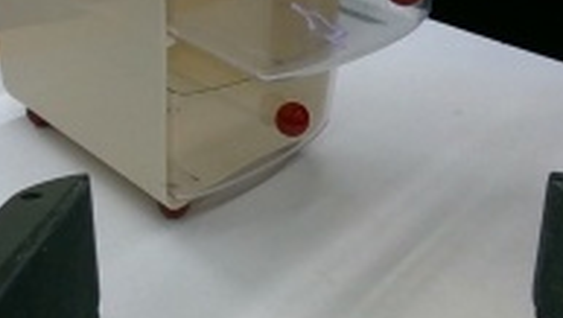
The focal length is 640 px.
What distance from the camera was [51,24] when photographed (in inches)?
12.56

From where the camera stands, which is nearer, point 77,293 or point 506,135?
point 77,293

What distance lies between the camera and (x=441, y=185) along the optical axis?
0.38 meters

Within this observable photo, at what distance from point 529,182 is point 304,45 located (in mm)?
224

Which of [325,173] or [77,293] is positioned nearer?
[77,293]

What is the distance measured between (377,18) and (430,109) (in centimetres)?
22.2

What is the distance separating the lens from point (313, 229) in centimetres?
33.8

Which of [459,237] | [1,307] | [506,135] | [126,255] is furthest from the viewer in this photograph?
[506,135]

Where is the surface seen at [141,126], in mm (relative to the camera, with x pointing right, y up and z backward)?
(-66, 15, -298)

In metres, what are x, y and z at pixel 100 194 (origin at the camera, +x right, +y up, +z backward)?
(-0.099, -0.019, -0.345)

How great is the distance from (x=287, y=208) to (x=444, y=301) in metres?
0.10

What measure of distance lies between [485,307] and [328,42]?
0.496ft

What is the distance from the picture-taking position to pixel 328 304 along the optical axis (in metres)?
0.29

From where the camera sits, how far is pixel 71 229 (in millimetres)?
85

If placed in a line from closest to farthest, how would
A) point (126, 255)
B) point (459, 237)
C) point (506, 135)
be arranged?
point (126, 255) → point (459, 237) → point (506, 135)

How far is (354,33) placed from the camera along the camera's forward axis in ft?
0.82

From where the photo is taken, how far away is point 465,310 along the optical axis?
0.30 metres

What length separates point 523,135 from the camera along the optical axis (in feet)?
1.46

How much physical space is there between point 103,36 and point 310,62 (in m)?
0.11

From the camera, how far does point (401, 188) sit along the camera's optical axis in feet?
1.24

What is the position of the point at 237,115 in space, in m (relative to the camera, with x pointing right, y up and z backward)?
(-0.021, 0.021, -0.309)

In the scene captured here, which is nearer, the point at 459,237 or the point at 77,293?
the point at 77,293

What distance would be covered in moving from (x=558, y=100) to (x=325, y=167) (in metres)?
0.23
